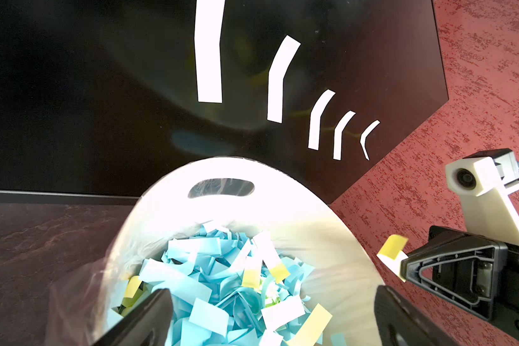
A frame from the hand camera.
Q1. Is the sticky note at [306, 337] leftwards compared to the claw?
[a] No
[b] Yes
A1. a

Q2. Along the line the hand is pointing, how far ahead of the fingertips does the sticky note at [306, 337] lie?
[a] 9cm
[b] 4cm
[c] 6cm
A2. c

Q3. For pointing straight at the sticky note at [306, 337], is the needed shift up or down in the camera frame?
[a] up
[b] down
A3. b

